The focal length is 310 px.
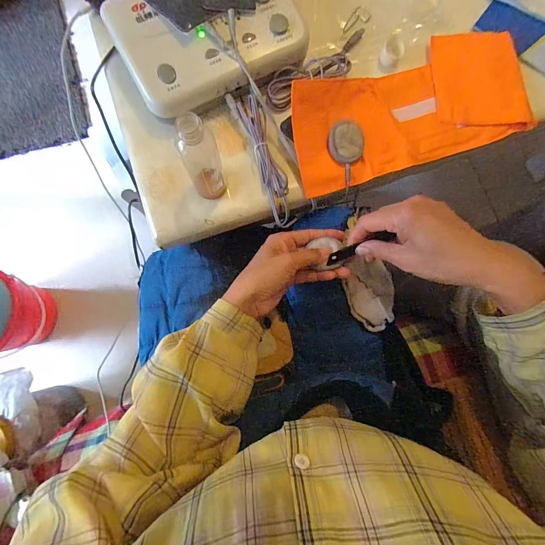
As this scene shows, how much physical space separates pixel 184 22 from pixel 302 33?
13.8 centimetres

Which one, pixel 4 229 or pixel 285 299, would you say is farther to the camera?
pixel 4 229

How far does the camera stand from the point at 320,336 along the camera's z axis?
1.443ft

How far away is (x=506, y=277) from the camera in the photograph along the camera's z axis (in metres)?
0.264

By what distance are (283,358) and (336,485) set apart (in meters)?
0.208

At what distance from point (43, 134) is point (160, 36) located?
1005 millimetres

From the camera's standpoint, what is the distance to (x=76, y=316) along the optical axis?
980 millimetres

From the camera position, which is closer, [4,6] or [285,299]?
[285,299]

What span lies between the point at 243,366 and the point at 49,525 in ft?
0.639

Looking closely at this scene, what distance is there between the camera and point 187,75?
0.356 meters

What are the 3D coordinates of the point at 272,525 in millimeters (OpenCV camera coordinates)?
(0, 172, 208)

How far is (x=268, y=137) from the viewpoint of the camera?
381 millimetres

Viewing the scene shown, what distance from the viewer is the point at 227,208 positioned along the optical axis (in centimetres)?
37.3

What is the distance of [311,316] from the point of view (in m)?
0.444

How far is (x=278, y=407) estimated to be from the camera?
411 mm

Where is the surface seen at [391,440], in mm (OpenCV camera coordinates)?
(102, 144, 262)

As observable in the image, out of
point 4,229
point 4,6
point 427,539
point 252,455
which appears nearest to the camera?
point 427,539

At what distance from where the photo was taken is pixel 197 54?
1.159ft

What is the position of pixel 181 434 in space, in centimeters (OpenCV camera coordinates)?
(-8.7, 15.5, 29.2)

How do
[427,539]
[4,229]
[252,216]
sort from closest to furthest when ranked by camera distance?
1. [427,539]
2. [252,216]
3. [4,229]

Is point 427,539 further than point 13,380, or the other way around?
point 13,380

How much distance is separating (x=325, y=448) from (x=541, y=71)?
0.570 meters

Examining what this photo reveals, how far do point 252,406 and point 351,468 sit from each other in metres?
0.185
